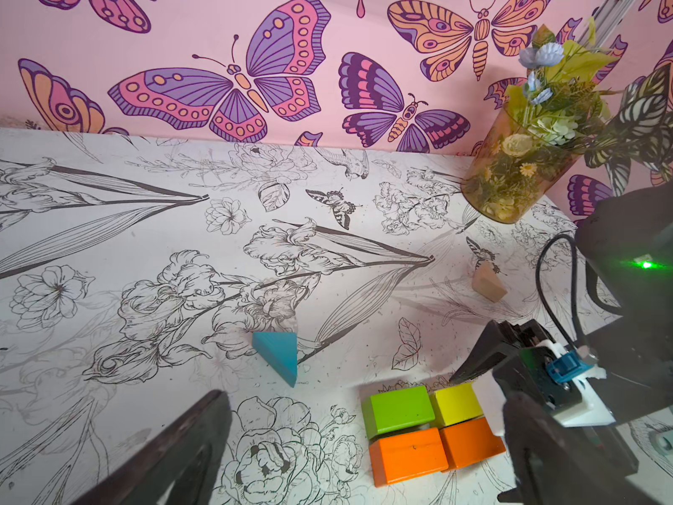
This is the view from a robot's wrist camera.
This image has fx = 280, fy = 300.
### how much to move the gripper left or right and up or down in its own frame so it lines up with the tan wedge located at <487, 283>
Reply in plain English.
The in-plane displacement from the gripper axis to the tan wedge located at <487, 283> amounts to 17.7 cm right and 14.7 cm down.

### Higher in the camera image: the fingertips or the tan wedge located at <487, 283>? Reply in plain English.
In the camera image, the tan wedge located at <487, 283> appears higher than the fingertips.

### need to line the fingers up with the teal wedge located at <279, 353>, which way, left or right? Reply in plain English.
left

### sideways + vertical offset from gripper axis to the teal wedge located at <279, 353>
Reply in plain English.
To center the teal wedge located at <279, 353> on the tool axis, the gripper moves 8.2 cm left and 11.2 cm down.

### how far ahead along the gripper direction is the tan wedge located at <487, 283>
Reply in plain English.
Approximately 29.1 cm.

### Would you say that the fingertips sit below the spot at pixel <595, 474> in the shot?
No.

